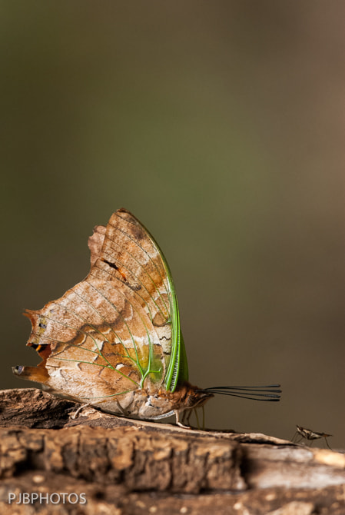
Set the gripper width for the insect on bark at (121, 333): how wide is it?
48 millimeters
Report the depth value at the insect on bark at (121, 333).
179 millimeters
